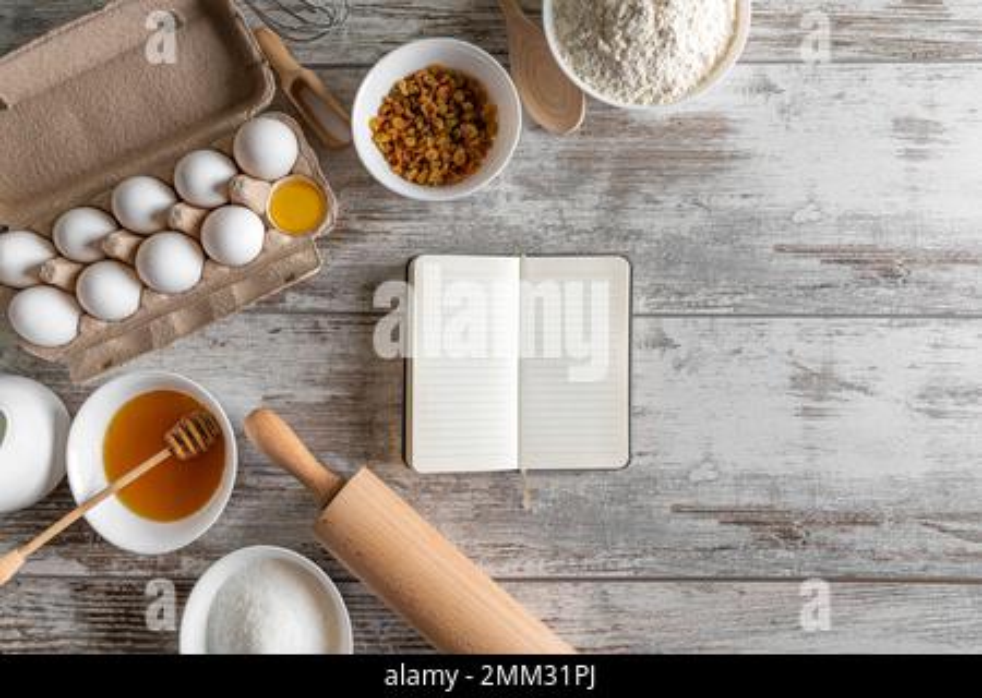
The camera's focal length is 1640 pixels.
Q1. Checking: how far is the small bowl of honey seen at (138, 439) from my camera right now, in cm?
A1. That's 111.3 centimeters.

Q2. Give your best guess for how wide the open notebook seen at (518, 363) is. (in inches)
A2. I'd put it at 6.1 inches.

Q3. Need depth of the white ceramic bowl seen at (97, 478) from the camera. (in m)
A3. Estimated at 1.103 meters.

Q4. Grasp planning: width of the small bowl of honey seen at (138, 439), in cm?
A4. Maybe 12.2 centimeters.

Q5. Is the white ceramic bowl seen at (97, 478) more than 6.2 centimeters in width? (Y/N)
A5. Y

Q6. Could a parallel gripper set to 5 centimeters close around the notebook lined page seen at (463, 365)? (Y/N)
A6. N

